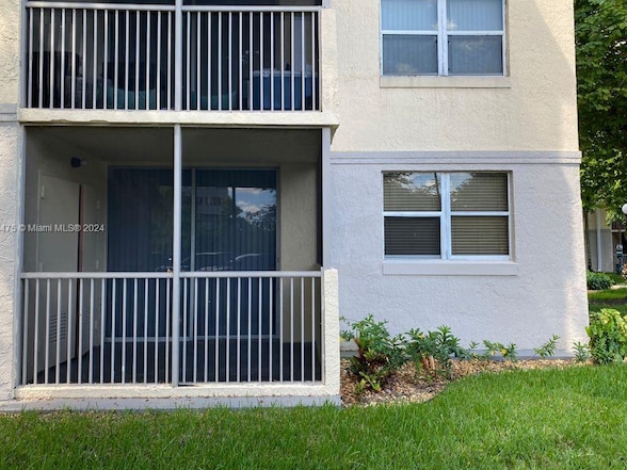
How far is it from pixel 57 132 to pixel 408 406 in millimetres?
5097

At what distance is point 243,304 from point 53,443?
12.5 feet

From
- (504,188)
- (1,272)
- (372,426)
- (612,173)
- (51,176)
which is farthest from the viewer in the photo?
(612,173)

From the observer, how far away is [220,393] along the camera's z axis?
5235 millimetres

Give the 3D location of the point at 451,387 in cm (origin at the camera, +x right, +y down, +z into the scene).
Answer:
(160, 177, 553)

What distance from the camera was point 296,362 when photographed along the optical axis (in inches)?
251

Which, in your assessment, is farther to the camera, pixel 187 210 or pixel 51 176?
pixel 187 210

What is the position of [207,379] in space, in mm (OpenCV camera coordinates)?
(-1247, 1701, 5552)

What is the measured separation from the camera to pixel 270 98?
556cm

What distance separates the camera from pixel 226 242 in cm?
777

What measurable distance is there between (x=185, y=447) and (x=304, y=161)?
15.7ft

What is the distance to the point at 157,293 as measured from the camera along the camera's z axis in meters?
5.48

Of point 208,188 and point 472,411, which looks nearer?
point 472,411

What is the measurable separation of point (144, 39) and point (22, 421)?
4.76 meters

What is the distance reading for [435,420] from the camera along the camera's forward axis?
4.44 meters

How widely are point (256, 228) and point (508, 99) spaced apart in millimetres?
4517

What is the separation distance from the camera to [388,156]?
7.39 metres

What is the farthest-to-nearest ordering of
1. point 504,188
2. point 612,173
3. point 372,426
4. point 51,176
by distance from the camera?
point 612,173
point 504,188
point 51,176
point 372,426

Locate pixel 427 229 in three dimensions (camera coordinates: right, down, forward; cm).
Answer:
(181, -9, 755)

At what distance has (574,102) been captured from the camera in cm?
756

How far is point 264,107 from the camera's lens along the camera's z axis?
5.56m

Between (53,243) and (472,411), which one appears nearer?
(472,411)

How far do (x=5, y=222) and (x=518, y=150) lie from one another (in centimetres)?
710
